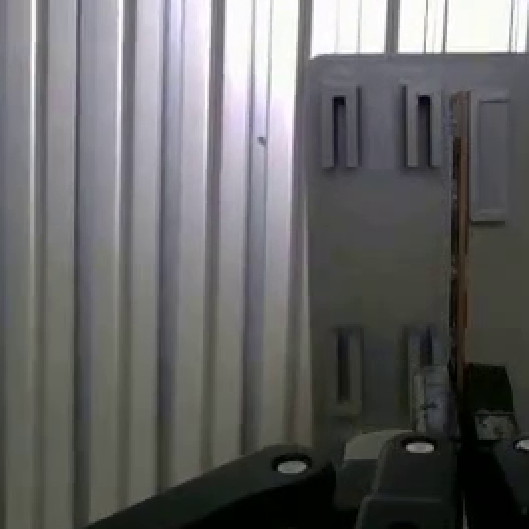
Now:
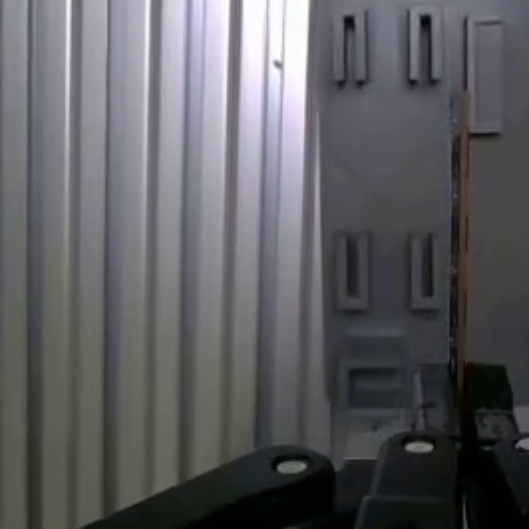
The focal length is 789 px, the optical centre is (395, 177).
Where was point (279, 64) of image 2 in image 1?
[263, 141]
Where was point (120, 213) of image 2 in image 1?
[90, 304]
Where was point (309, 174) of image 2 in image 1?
[296, 261]
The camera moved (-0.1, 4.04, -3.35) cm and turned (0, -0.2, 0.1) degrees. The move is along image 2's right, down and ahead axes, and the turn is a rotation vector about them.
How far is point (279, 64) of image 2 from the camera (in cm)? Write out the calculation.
Match in image 1: (263, 141)
Lens distortion: small
Without the rotation = (263, 141) rotated by (0, 0.2, -0.1) degrees = (266, 141)
Parallax in y = 141 - 64 = 77 px
Pixels from centre = 141 - 177 = -36 px
Depth = (focal length * move down - pixels from centre * move ahead) / parallax = (789 * 4.04 - (-36) * (-3.35)) / 77 = (3187.56 - 120.6) / 77 = 3066.96 / 77 = 39.8 cm
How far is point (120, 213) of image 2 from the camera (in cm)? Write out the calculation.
Match in image 1: (90, 304)
Lens distortion: small
Without the rotation = (90, 304) rotated by (0, 0.2, -0.1) degrees = (93, 304)
Parallax in y = 304 - 213 = 91 px
Pixels from centre = 304 - 177 = 127 px
Depth = (focal length * move down - pixels from centre * move ahead) / parallax = (789 * 4.04 - 127 * (-3.35)) / 91 = (3187.56 - (-425.45)) / 91 = 3613.01 / 91 = 39.7 cm
